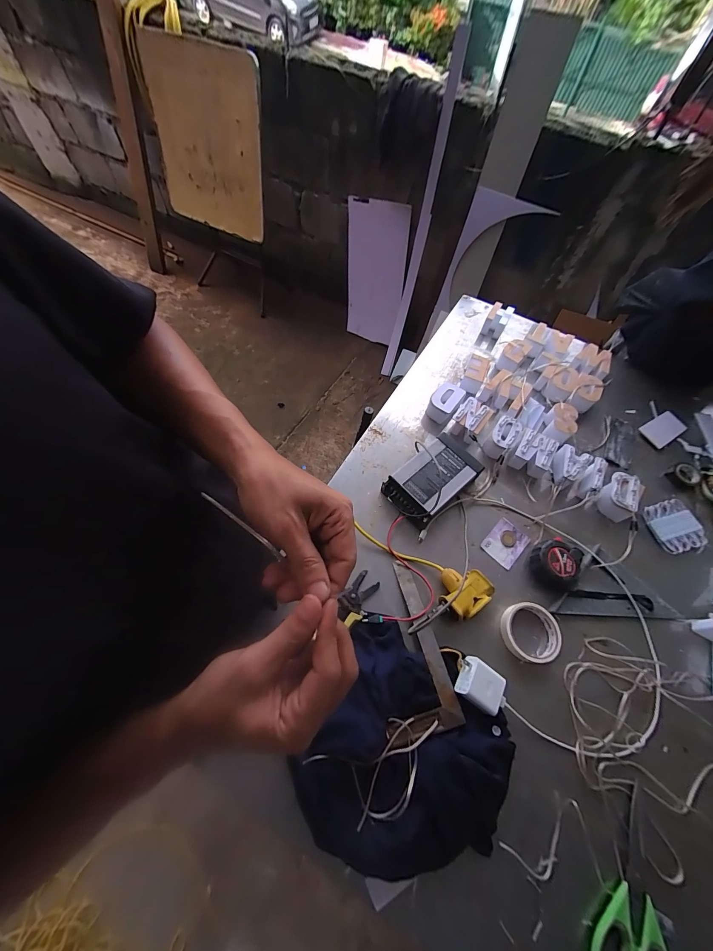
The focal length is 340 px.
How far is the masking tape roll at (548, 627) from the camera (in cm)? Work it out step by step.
Endpoints: (500, 633), (561, 633)
Actual size ≈ 10.2 cm
Size in pixels = 561 − 500 = 61 px
Depth = focal length × actual size ÷ size in pixels = 340 × 10.2 ÷ 61 = 56.9 cm
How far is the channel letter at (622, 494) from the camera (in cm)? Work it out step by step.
Endpoints: (635, 476), (607, 518)
Actual size ≈ 10.4 cm
Size in pixels = √((635 − 607)² + (518 − 476)²) = 50 px
Depth = focal length × actual size ÷ size in pixels = 340 × 10.4 ÷ 50 = 70.7 cm
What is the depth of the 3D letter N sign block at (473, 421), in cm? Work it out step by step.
Endpoints: (482, 403), (458, 439)
Actual size ≈ 9.5 cm
Size in pixels = √((482 − 458)² + (439 − 403)²) = 43 px
Depth = focal length × actual size ÷ size in pixels = 340 × 9.5 ÷ 43 = 75.1 cm
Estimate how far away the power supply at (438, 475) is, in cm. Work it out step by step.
Endpoints: (398, 511), (464, 447)
Actual size ≈ 17.9 cm
Size in pixels = √((464 − 398)² + (511 − 447)²) = 92 px
Depth = focal length × actual size ÷ size in pixels = 340 × 17.9 ÷ 92 = 66.2 cm
